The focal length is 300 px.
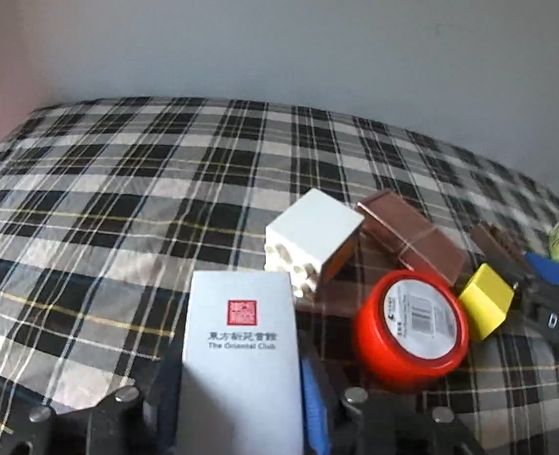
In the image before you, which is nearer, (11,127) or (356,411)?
(356,411)

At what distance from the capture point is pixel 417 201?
0.225 meters

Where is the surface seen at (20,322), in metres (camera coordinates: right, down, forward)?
(-0.132, 0.045, 0.105)

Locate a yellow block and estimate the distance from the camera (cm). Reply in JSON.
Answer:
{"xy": [484, 301], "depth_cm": 12.7}

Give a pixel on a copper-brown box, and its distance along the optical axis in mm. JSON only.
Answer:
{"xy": [411, 232], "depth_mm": 164}

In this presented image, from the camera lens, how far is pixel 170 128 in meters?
0.256

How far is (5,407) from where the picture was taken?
0.072 meters

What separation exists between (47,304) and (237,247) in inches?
4.30

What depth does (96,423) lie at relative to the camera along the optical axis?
5.1 cm

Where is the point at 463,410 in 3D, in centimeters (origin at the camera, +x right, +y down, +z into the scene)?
(9.6, 8.5, 10.8)

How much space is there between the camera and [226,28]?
0.271 m

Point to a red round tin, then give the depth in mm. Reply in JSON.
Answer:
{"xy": [411, 328], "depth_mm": 112}

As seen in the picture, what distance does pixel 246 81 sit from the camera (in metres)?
0.314

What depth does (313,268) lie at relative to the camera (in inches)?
4.93

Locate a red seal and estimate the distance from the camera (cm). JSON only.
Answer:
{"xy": [242, 313], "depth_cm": 10.4}

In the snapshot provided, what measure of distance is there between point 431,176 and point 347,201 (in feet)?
0.389

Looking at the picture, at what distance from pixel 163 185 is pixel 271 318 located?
13.4 centimetres

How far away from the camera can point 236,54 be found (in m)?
0.292

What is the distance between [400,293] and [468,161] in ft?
0.951

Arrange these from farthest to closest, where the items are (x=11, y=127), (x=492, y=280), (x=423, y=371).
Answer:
(x=11, y=127), (x=492, y=280), (x=423, y=371)

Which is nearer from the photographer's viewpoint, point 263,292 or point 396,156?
point 263,292

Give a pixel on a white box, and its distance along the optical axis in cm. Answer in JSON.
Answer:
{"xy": [311, 232], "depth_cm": 13.3}
